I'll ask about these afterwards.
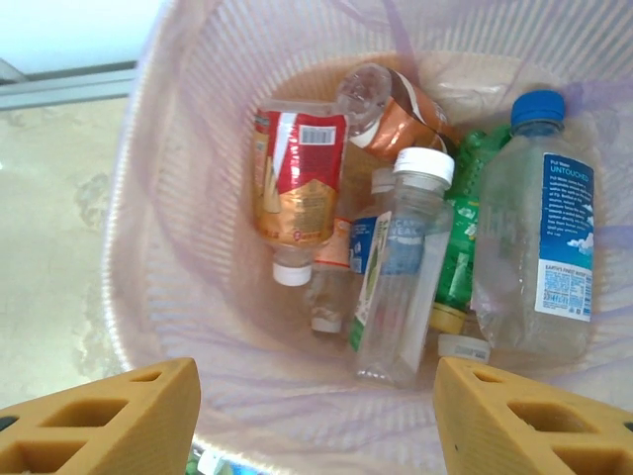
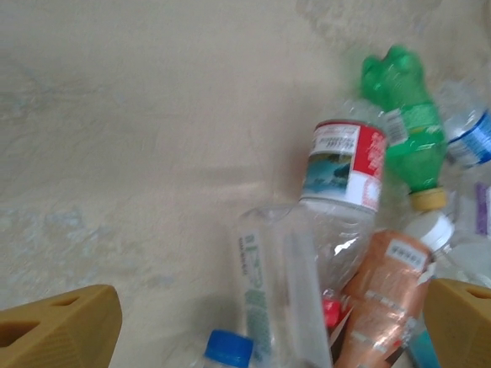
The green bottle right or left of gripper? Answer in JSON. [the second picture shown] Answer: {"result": "right"}
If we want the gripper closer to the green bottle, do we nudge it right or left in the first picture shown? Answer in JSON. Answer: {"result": "right"}
